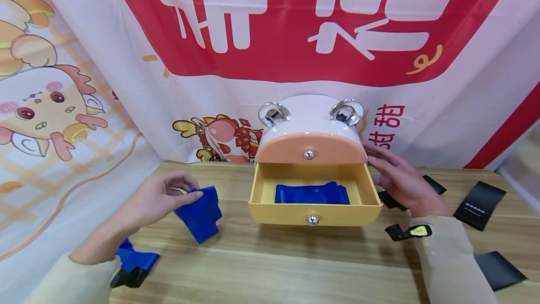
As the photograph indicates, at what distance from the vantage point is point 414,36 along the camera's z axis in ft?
1.216

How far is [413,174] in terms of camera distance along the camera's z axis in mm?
375

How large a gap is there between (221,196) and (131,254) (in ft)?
0.791

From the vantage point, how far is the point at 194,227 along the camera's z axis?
0.405 metres

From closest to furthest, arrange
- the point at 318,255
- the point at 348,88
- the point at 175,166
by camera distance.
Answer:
the point at 318,255
the point at 348,88
the point at 175,166

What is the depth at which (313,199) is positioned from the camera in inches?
16.27

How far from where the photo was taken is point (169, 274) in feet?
1.421

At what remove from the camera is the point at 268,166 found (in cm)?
51.3

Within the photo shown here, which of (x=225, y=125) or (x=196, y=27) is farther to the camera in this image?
(x=225, y=125)

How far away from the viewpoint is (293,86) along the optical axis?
0.485 meters

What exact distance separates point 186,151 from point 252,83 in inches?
13.95

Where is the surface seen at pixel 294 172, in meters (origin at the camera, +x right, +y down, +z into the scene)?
(0.060, 0.054, 0.496)

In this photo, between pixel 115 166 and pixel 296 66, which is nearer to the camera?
pixel 296 66

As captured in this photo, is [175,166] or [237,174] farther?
[175,166]

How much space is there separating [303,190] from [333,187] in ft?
0.208

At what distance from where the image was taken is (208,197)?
0.402 metres

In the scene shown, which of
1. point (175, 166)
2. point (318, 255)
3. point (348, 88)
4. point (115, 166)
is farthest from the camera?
point (175, 166)

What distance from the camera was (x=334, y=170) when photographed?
486mm

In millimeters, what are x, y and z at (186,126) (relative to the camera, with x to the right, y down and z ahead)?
(-258, -87, 643)

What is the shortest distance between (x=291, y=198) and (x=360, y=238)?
18.5 centimetres

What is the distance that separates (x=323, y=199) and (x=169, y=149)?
51.3 centimetres

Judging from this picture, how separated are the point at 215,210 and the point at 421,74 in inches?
21.03

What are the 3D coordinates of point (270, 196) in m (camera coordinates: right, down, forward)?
(0.002, 0.108, 0.450)
